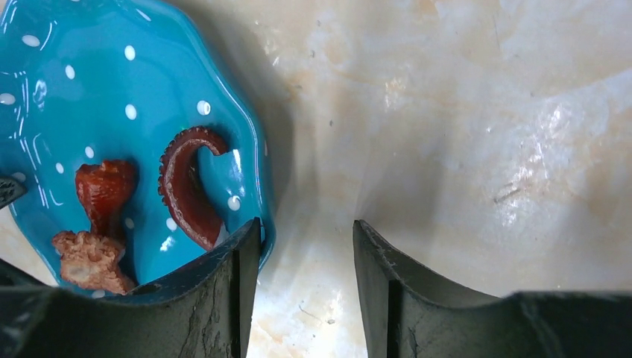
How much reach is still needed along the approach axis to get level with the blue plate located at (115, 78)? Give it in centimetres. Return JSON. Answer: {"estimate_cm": 7.1}
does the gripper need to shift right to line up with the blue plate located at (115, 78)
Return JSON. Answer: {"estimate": false}
